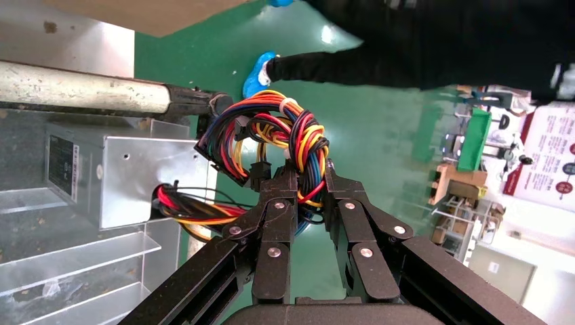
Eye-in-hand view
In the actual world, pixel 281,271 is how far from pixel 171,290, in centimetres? Looks like 2.8 centimetres.
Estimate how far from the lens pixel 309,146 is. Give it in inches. 5.6 inches or so.
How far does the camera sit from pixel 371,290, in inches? I'd say 2.9 inches.
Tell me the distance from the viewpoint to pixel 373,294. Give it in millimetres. The camera is 72 millimetres from pixel 373,294.
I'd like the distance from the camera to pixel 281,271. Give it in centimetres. Roughly 7.9 centimetres from the viewpoint.
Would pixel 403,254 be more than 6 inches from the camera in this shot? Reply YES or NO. NO
